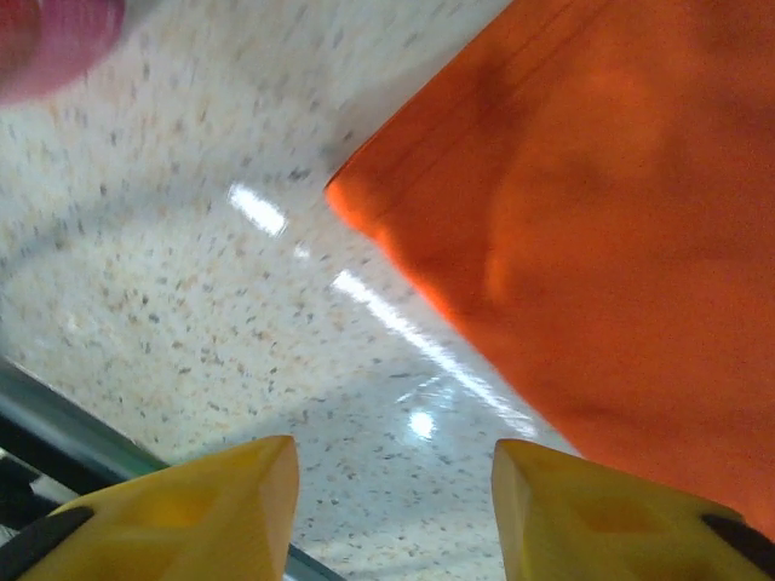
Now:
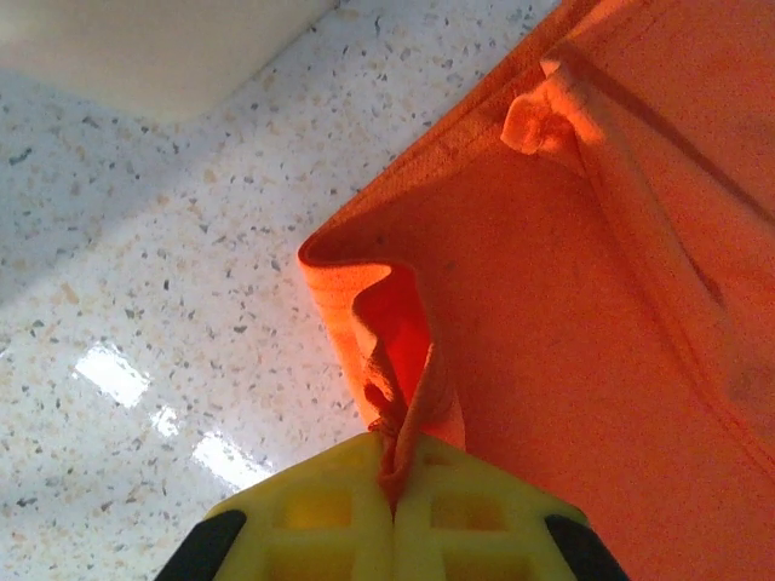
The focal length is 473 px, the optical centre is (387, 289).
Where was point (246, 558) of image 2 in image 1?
on the gripper
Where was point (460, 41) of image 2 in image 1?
out of view
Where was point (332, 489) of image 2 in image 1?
on the gripper
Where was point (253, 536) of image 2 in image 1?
on the gripper
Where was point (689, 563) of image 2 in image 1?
out of view
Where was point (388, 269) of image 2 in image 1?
moved
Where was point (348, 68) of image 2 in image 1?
out of view
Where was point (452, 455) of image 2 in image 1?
on the gripper
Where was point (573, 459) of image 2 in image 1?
out of view
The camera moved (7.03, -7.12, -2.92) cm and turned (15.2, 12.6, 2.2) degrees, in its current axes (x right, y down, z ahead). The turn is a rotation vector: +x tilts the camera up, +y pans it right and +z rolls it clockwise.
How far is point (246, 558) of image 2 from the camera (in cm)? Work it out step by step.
Same point in image 1: it moves with the camera, so can't triangulate
Depth: about 5.4 cm
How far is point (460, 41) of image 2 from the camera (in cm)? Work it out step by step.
Same point in image 1: out of view, so can't triangulate
Depth: about 15.8 cm
